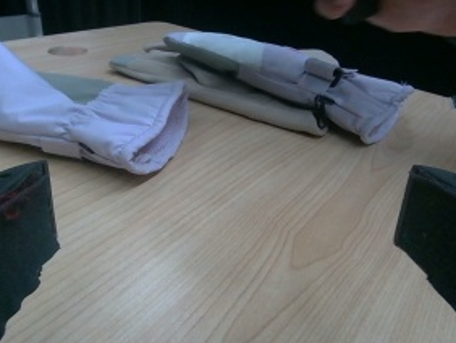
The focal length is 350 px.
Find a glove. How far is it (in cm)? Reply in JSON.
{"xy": [358, 99], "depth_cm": 28.5}
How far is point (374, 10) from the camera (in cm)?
23.3
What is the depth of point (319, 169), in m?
0.25
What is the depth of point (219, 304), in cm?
14.9
